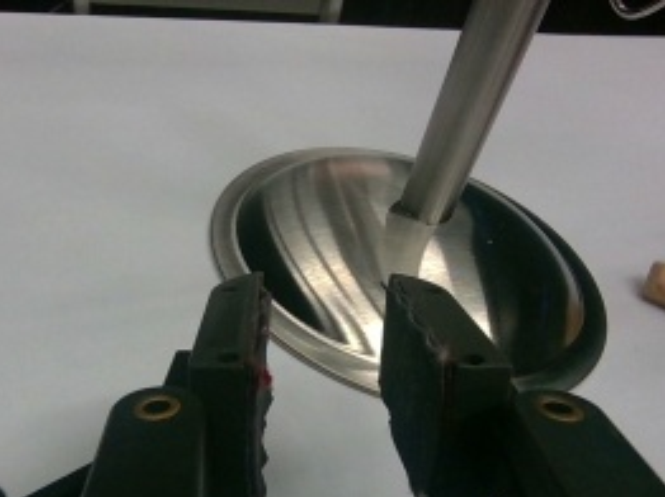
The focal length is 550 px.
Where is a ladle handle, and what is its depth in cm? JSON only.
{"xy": [488, 57], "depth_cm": 15.4}
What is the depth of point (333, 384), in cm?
15.7
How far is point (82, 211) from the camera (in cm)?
19.6
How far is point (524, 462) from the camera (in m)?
0.068
